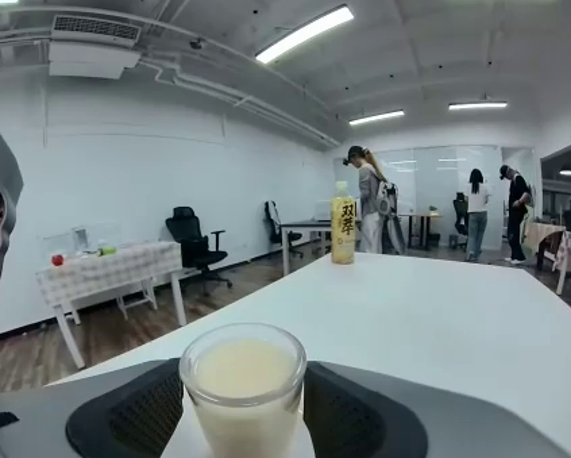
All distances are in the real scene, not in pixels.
Question: how far away is point [128, 268] from point [412, 203]
A rough figure will do.
Answer: Close to 5.4 m.

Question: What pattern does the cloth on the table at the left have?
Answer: The cloth has a checked pattern.

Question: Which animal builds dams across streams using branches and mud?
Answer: The beaver.

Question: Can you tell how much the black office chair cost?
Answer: No, I can't tell its price.

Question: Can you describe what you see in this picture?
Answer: My gripper is at a clear glass cup of pale, creamy contents by a white table with a yellow bottle on it, in a large white room with desks, office chairs and three people in the background.

Question: Less than 8.2 m from the camera: is that where point [294, 108] is? Write 1 for yes and 0 for no.
Answer: 1

